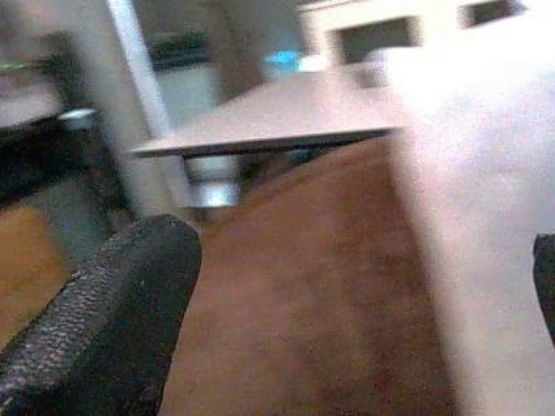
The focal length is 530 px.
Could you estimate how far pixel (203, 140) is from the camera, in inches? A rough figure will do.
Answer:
37 in.
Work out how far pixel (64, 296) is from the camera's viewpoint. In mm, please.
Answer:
72 mm.
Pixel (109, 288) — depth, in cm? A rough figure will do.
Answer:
7 cm.
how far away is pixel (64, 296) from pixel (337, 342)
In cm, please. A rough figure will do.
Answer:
61 cm.
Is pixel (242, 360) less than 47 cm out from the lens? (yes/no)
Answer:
No.
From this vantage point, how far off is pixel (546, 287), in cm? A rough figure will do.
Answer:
9 cm.
